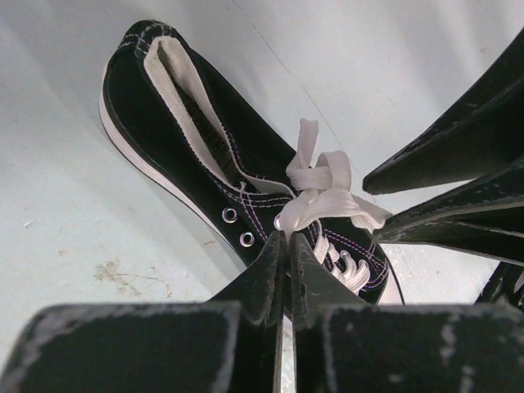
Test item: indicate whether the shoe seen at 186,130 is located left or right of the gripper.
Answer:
left
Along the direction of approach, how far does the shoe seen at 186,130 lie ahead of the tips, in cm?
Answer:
3.6
